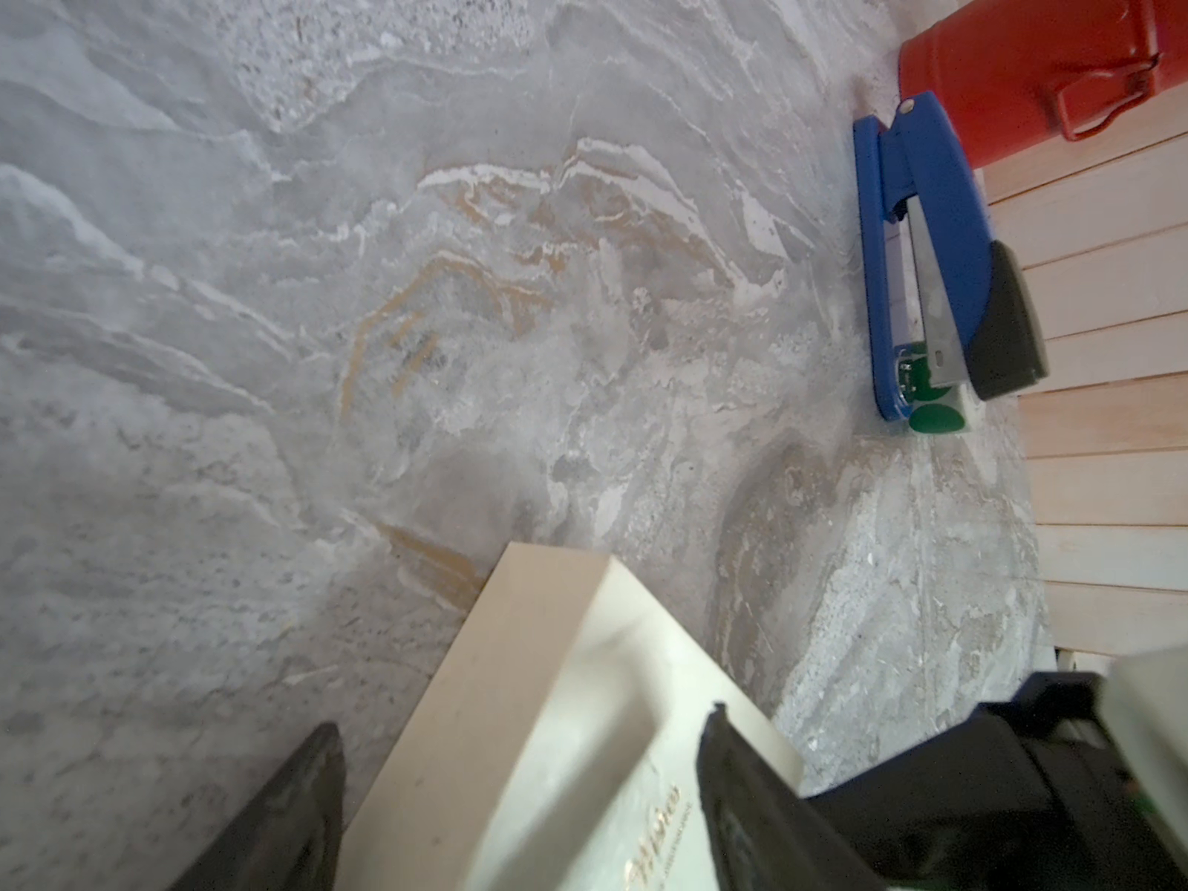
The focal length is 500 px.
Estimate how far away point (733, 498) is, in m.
0.184
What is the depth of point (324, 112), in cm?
10.5
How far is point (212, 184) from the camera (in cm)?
9.2
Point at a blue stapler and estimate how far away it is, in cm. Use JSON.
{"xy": [981, 341], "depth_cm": 23.6}
